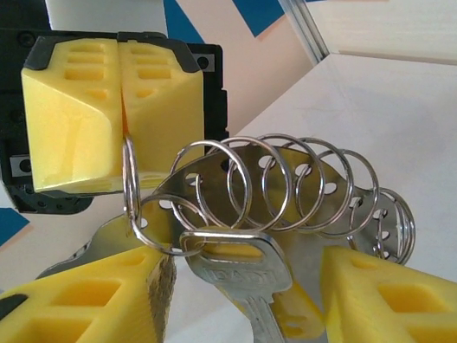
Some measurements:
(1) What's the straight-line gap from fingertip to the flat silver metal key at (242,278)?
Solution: about 0.7 centimetres
